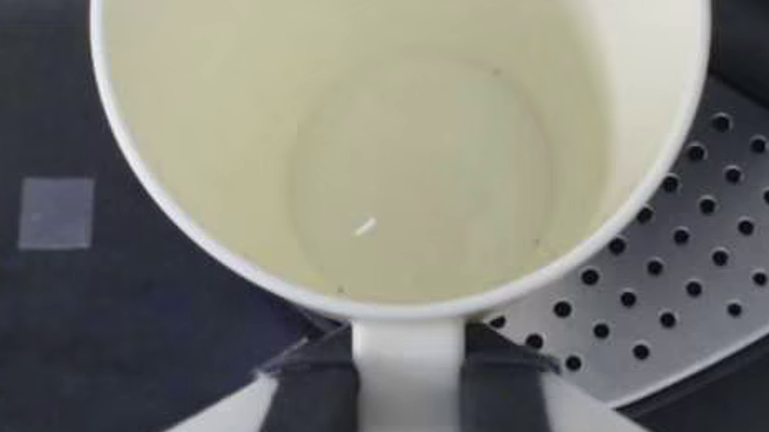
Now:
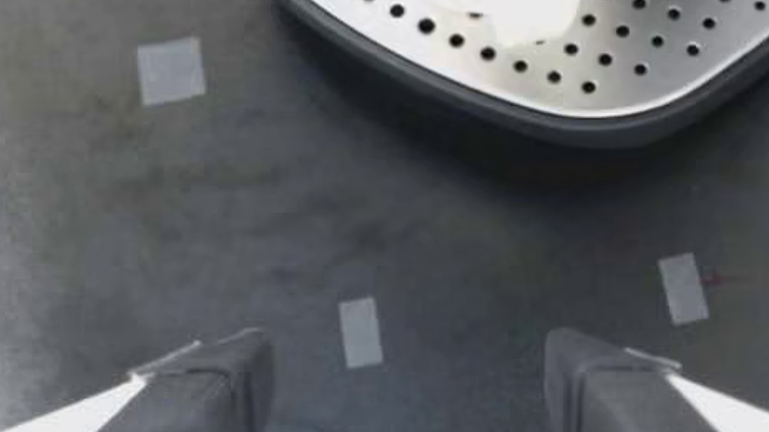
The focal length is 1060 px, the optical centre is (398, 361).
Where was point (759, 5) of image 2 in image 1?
[731, 307]
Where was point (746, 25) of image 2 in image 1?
[707, 334]
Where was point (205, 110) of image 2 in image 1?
[85, 266]
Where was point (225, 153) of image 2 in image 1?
[98, 326]
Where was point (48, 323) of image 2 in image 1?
out of view
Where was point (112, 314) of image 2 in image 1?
out of view
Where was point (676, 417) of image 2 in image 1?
on the gripper
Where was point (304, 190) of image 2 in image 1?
[179, 389]
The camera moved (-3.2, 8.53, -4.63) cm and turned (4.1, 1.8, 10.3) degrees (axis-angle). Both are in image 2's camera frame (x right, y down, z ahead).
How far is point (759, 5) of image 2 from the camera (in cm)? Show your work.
In image 1: (731, 307)
Lens distortion: small
Corrected for the turn = (731, 307) rotated by (-4.1, -1.8, -10.3) degrees = (686, 328)
Parallax in y = 328 − 5 = 323 px
Pixels from centre = 328 − 361 = -33 px
Depth = (focal length × move down − pixels from centre × move ahead) / parallax = (1060 × 8.53 − (-33) × (-4.63)) / 323 = (9041.8 − 152.79) / 323 = 8889.01 / 323 = 27.5 cm
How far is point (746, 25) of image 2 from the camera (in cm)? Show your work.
In image 1: (707, 334)
Lens distortion: small
Corrected for the turn = (707, 334) rotated by (-4.1, -1.8, -10.3) degrees = (668, 358)
Parallax in y = 358 − 25 = 333 px
Pixels from centre = 358 − 361 = -3 px
Depth = (focal length × move down − pixels from centre × move ahead) / parallax = (1060 × 8.53 − (-3) × (-4.63)) / 333 = (9041.8 − 13.89) / 333 = 9027.91 / 333 = 27.1 cm
